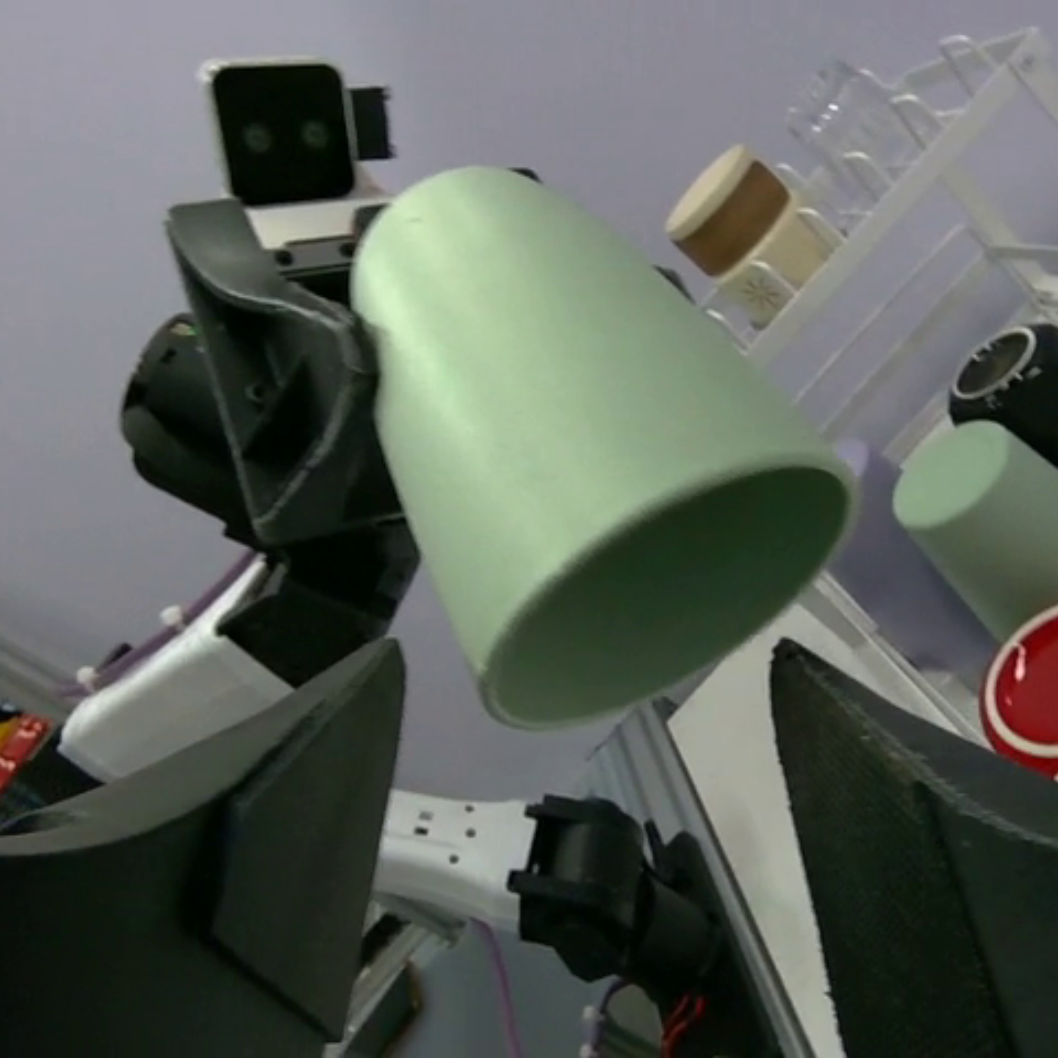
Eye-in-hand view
1. How broad is the green cup at (620, 501)?
6.7 cm
2. What distance separates the green cup at (620, 501) from the camera?
12.9 cm
3. Need to know how long the green cup at (620, 501) is before moving on.
11.7 cm
